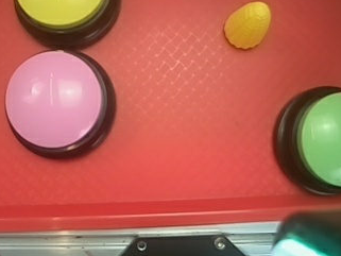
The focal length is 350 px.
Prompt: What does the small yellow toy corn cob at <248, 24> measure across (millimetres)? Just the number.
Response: 41

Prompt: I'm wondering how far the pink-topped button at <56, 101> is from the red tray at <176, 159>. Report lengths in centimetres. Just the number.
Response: 10.5

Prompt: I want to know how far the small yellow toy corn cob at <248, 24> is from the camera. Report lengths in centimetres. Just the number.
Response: 26.5

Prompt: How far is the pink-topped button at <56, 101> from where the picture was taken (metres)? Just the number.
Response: 0.252

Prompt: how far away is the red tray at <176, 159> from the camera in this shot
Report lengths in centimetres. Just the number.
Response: 28.6

